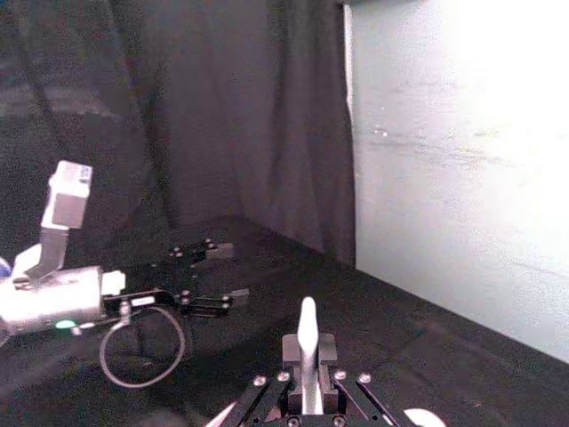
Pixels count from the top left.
Pixel (463, 221) is at a depth of 0.748 meters.
From where the picture was taken, pixel (286, 99) is about 0.845 meters away.
In terms of distance to the camera, between pixel (410, 84) and pixel (24, 20) the larger belongs to pixel (410, 84).
Of pixel (263, 218) and pixel (439, 238), the more distant from the viewpoint is pixel (263, 218).
The real-world distance between pixel (286, 99) and pixel (263, 218) is approximately 0.311 meters.
By my estimate, pixel (123, 91) is 0.707 meters from the camera.
Straight-line distance, pixel (439, 238) to pixel (463, 221): 0.075 meters.
